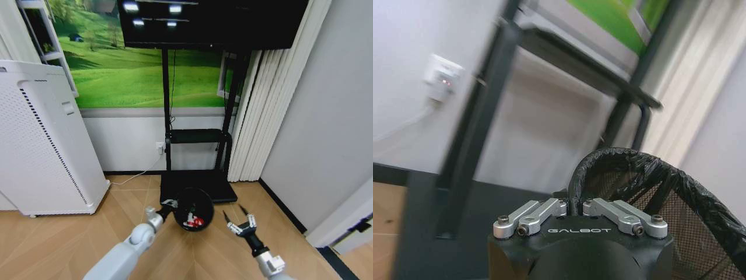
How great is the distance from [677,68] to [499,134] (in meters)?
0.733

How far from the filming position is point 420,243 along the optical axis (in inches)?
18.30

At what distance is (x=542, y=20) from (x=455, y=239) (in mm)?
691

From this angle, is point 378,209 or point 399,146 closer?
point 378,209

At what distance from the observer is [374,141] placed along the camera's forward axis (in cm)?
67.0

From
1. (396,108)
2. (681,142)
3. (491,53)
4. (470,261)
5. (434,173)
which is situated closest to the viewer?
(470,261)

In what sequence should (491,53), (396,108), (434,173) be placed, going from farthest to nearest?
(434,173) > (396,108) > (491,53)

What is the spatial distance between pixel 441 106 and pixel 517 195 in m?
0.398

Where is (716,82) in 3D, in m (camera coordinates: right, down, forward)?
(0.691, -0.270, 1.006)

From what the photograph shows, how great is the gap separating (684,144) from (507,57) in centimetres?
90.3

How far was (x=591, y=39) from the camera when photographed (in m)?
0.843

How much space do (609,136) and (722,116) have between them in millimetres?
574

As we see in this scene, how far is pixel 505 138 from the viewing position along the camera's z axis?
2.766 feet

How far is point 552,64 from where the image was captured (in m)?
0.754

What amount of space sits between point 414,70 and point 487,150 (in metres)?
0.331

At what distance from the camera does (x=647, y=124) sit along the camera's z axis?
0.781 metres

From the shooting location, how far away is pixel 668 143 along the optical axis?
1.013m

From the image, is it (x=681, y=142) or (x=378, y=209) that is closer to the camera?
(x=378, y=209)

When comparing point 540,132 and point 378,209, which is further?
point 540,132

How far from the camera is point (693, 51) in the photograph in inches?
35.11

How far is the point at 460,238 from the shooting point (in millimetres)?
522

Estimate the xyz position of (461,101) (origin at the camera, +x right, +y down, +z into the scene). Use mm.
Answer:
(-318, -136, 732)

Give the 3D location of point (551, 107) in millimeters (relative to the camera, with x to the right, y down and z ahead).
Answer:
(-34, -139, 879)
